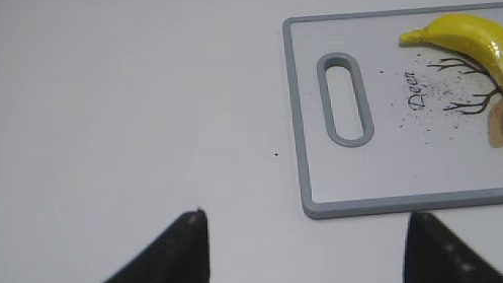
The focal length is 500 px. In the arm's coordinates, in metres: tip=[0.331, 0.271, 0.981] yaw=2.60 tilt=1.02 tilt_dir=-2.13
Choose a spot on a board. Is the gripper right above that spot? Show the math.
Board: at (315, 183)
Where the gripper would land: below the picture
Gap right in the picture ≈ 0.018 m
Gap up in the picture ≈ 0.152 m
Picture right, in the arm's axes = (cos(yaw), sin(yaw)) = (cos(2.60), sin(2.60)) = (-0.857, 0.516)
Picture up, in the arm's axes = (-sin(yaw), cos(yaw)) = (-0.516, -0.857)
Move = gap right × picture right + gap up × picture up = 0.018 × (-0.857, 0.516) + 0.152 × (-0.516, -0.857) = (-0.094, -0.121) m
Goal = tip + move = (0.331, 0.271) + (-0.094, -0.121) = (0.237, 0.150) m
Length of the move = √((-0.094)² + (-0.121)²) = 0.153 m
Lined up (within 0.02 m)? 0.153 ≥ 0.02, so no
